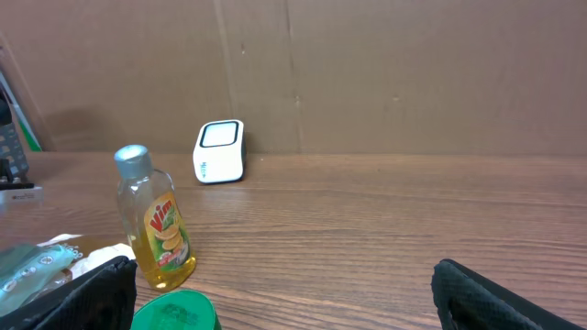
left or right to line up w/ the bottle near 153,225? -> left
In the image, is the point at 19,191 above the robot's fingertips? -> yes
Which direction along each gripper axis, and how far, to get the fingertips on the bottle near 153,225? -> 14.2 centimeters to the left, 11.3 centimeters down, 17.8 centimeters forward
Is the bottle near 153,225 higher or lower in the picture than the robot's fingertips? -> higher
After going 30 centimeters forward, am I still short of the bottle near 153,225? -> no
